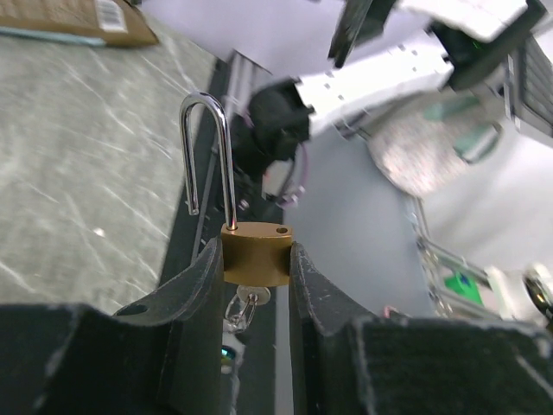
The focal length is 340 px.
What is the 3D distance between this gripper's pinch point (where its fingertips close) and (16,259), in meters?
0.274

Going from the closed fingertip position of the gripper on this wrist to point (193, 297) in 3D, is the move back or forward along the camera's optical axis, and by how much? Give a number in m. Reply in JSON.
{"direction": "back", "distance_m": 0.065}

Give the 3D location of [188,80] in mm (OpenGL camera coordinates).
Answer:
(-144, 214, -561)

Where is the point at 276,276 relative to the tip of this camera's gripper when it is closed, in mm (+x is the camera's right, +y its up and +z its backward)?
(7, -10, 6)

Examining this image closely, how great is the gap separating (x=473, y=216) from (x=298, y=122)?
119.0 centimetres

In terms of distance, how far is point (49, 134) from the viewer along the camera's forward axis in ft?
1.224

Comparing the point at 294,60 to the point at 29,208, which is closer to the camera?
the point at 29,208

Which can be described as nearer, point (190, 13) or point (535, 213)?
point (190, 13)

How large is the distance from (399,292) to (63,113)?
60.2 centimetres

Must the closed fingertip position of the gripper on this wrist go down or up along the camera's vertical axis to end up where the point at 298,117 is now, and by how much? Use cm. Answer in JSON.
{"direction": "up", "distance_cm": 13.2}

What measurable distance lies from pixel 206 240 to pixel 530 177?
119.8cm

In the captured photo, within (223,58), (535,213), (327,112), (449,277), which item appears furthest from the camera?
(535,213)

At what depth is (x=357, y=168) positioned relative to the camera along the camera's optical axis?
2.509 feet

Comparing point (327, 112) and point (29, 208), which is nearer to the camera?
point (29, 208)

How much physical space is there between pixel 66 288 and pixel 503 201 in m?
1.400

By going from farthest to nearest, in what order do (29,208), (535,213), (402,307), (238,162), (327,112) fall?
(535,213)
(402,307)
(238,162)
(327,112)
(29,208)

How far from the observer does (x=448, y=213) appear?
1333 mm

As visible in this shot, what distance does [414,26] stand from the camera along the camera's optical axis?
62.5 centimetres

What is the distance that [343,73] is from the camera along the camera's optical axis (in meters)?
0.430

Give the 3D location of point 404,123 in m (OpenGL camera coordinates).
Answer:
(0.292, 0.195, -0.761)

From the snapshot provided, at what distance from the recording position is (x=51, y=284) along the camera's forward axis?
1.010ft

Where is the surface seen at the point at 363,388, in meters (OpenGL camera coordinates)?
(0.009, -0.018, -0.034)

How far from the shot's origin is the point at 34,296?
295 millimetres

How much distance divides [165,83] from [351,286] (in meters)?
0.439

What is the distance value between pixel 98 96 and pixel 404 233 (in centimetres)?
64.2

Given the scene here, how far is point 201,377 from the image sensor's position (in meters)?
0.079

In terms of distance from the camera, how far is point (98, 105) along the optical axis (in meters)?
0.431
